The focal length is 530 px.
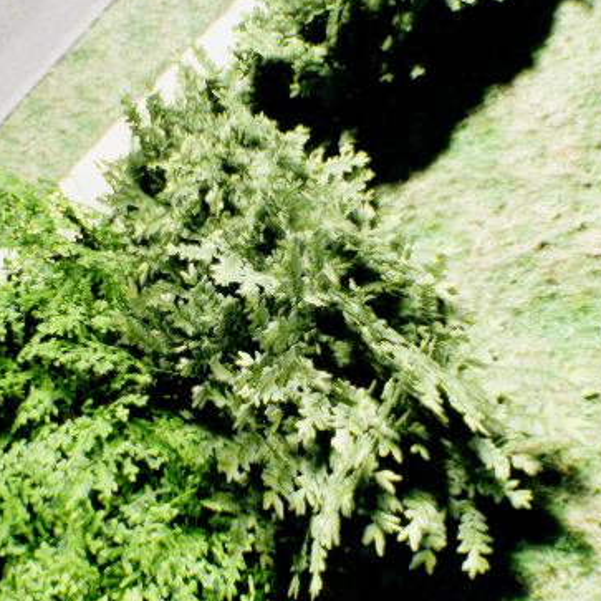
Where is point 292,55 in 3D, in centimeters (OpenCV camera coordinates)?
(-9, -202, 437)

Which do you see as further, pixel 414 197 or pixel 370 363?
pixel 414 197

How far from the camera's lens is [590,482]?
11.4 ft

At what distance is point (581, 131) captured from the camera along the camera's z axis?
4204mm

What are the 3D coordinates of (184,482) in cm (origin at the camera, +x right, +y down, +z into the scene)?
(-71, 110, 315)

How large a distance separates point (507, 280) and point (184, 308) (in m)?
2.37

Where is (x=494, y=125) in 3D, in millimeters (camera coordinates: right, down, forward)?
(1549, -1430, 4487)

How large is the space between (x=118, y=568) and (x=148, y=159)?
3.00 m

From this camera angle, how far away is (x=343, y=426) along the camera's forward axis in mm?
3156

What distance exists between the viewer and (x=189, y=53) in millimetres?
6107

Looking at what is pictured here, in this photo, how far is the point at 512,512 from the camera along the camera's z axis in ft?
11.7

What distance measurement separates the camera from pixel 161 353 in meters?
3.89

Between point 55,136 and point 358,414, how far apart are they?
5841mm

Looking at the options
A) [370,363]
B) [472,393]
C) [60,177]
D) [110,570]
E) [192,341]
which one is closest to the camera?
[110,570]

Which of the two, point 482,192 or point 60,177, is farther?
point 60,177

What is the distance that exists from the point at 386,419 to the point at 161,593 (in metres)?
1.47

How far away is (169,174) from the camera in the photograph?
3739 millimetres

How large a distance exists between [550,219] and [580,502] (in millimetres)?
1946

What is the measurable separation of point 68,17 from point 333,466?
310 inches

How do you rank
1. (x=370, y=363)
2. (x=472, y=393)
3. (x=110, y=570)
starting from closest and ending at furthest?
1. (x=110, y=570)
2. (x=472, y=393)
3. (x=370, y=363)

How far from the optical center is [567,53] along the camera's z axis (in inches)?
175

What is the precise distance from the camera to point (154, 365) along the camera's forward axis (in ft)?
13.6

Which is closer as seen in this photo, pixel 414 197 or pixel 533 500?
pixel 533 500
